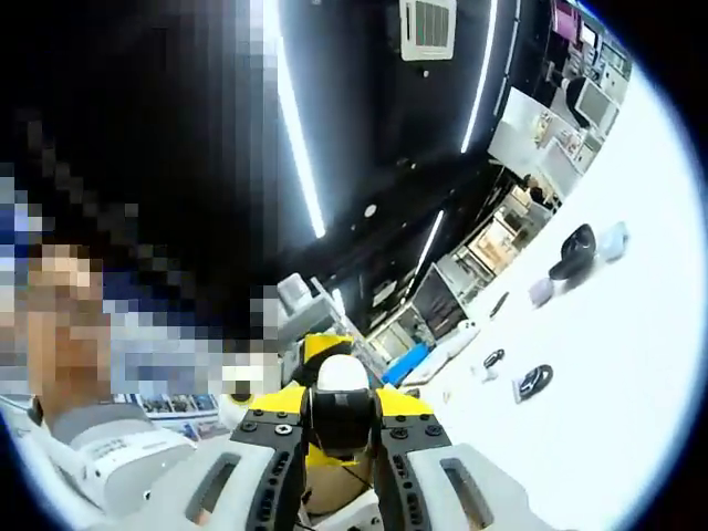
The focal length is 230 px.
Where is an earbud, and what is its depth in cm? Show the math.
Pixel: (342, 376)
Edges: (318, 374), (367, 371)
Apparent size = √((367 - 318)² + (374 - 371)²) = 49 px
True size ≈ 2.4 cm
Distance from the camera = focal length × true size / apparent size = 230 × 2.4 / 49 = 11.3 cm
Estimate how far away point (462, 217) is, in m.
4.87
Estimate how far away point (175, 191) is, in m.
1.56
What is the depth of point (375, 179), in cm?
298.8
